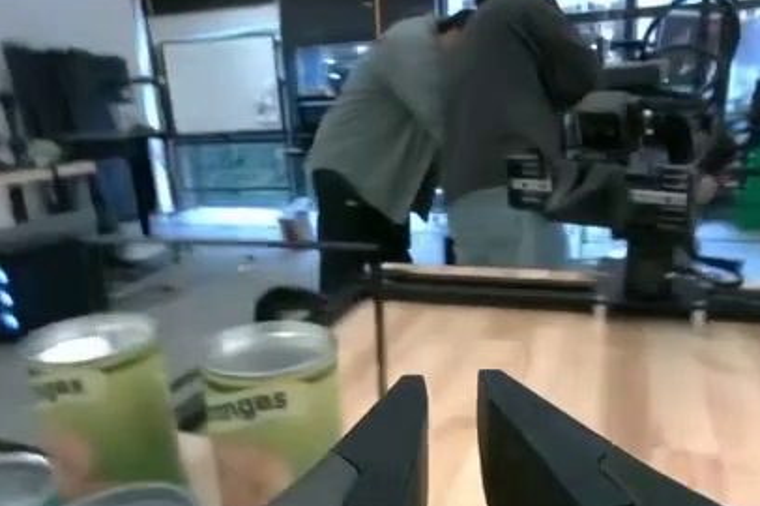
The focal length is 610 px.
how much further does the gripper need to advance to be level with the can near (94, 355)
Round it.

~17 centimeters

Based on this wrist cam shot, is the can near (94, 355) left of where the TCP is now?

yes

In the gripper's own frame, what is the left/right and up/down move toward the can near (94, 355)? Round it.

left: 16 centimeters, down: 7 centimeters

